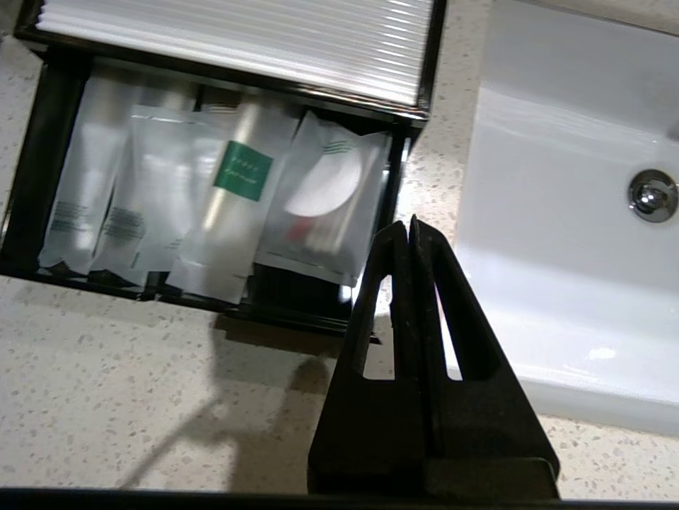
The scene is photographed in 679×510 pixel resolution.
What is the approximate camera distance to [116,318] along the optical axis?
11.63 inches

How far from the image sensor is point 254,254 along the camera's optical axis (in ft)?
0.90

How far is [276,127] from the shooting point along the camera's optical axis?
28.1 centimetres

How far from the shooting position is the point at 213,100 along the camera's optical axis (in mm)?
288

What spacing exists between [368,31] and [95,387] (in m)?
0.27

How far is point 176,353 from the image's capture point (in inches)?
11.53

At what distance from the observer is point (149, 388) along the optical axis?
0.29m

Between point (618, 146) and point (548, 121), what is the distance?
72 mm

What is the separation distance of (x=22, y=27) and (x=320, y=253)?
0.633 ft

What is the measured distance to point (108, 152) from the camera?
28.1 centimetres

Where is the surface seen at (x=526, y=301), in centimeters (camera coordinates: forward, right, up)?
(41.7, 17.5, -4.3)

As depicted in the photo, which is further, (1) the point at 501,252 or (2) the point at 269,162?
(1) the point at 501,252

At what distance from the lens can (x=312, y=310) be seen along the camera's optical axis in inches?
11.20

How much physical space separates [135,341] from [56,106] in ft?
0.48

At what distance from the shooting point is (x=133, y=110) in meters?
0.28

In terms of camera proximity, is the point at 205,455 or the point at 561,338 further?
the point at 561,338

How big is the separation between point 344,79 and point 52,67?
16.7cm

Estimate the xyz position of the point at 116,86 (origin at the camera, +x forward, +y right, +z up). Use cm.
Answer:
(28.6, -13.3, 10.1)

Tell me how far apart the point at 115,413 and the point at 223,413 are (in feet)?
0.21

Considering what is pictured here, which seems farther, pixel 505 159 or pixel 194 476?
pixel 505 159

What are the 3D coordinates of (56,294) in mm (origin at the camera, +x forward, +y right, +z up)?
(296, -175, -24)
